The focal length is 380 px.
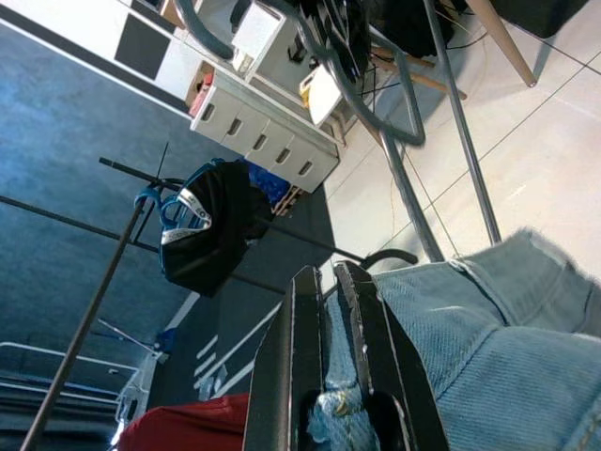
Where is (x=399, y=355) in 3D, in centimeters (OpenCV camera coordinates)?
(1.8, 2.5, 7.2)

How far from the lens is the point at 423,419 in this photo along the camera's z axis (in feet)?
0.201

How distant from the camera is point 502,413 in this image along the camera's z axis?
0.101 metres

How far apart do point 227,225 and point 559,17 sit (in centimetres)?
115.6

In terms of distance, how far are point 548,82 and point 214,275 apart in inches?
43.20

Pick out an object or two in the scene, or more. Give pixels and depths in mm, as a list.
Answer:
- denim (470, 319): 121 mm

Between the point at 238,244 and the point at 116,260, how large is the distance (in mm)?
302

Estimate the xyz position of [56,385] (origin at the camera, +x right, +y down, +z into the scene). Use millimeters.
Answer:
(-391, 259, 596)

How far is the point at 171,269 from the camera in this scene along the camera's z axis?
3.306ft

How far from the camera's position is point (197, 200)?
0.955 m

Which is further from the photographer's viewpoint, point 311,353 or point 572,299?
point 572,299

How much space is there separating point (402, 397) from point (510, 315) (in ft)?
0.404

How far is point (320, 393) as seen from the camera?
0.210ft

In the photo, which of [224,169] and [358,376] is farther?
[224,169]

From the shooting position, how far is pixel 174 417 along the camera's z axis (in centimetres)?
59.0

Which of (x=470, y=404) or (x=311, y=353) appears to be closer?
(x=311, y=353)

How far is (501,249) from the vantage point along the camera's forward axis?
19.3 centimetres

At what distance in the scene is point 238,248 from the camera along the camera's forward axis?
39.79 inches
